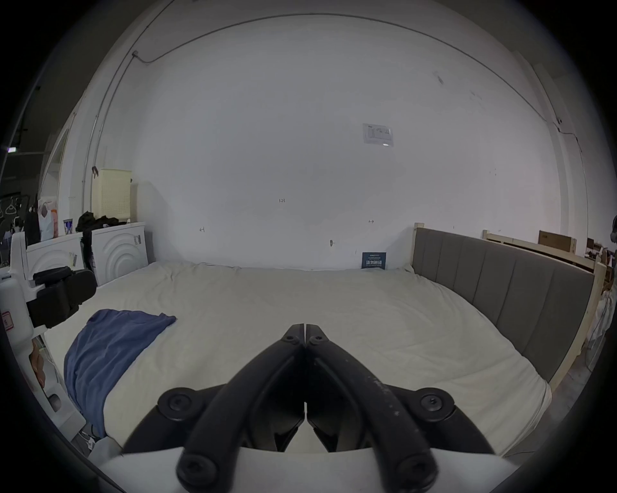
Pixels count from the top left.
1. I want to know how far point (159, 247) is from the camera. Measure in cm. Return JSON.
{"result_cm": 131.1}
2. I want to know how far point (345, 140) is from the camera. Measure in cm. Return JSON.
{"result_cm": 111.4}
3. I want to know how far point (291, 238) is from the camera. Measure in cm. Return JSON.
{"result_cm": 124.8}
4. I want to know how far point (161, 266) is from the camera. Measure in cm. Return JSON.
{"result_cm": 105.7}
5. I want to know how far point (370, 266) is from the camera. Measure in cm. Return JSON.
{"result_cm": 126.0}
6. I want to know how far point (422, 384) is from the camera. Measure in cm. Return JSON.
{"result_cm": 29.1}
